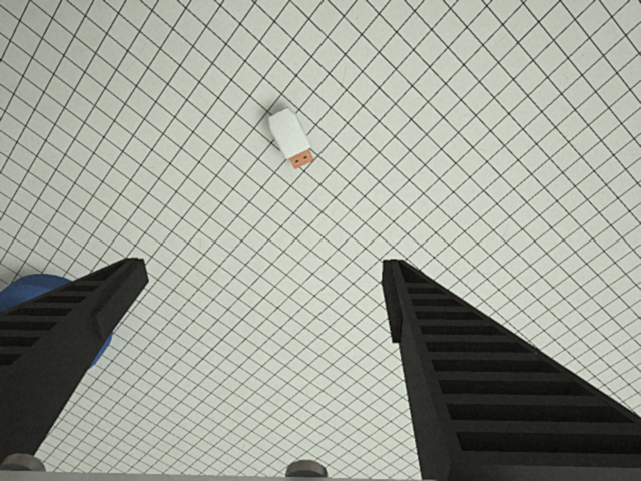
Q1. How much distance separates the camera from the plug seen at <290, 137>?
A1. 26.2 cm.

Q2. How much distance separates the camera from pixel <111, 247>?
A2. 31.3 cm.

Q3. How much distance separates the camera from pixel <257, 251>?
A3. 31.0 cm.

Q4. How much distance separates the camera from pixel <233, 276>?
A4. 32.1 cm.

